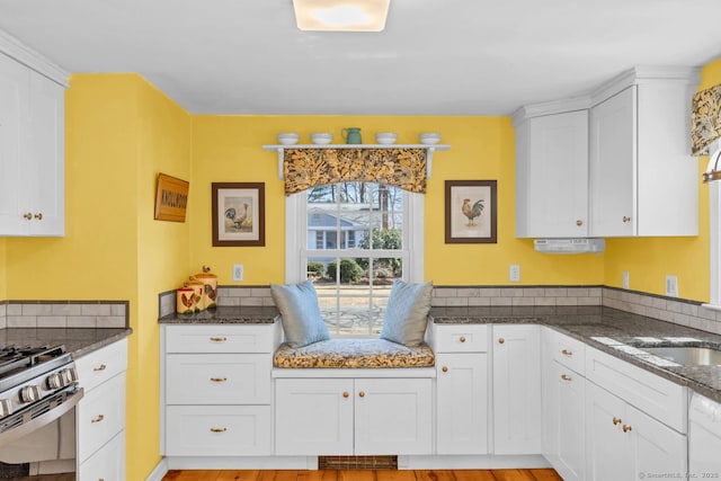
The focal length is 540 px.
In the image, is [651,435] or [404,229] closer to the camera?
[651,435]

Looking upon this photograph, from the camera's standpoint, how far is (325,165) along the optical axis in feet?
12.3

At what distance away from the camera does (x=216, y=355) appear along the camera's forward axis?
3.23 meters

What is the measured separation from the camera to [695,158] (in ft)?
9.25

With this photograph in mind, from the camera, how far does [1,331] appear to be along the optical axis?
282cm

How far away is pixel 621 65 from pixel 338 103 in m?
1.64

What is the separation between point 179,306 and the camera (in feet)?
11.1

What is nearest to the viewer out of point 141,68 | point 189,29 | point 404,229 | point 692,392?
point 692,392

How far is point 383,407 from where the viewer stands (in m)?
3.26

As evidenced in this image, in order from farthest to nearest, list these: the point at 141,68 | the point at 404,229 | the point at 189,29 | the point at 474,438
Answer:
the point at 404,229
the point at 474,438
the point at 141,68
the point at 189,29

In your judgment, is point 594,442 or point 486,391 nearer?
point 594,442

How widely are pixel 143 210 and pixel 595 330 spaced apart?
8.16 feet

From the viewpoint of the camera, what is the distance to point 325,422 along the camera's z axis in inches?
128

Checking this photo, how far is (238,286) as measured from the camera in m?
3.84

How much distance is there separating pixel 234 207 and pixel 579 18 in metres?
2.51

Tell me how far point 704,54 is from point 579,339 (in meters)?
1.52

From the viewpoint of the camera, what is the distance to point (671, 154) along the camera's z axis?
284 cm

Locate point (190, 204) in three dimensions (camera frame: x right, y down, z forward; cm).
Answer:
(-120, -25, 381)

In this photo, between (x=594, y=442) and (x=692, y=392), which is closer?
(x=692, y=392)

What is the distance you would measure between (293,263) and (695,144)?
2.54m

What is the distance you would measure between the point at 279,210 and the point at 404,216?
902mm

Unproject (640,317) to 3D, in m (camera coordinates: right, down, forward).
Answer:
(1.71, 0.47, 3.31)

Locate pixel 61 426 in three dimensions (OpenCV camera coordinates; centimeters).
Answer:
(-120, 75, 217)
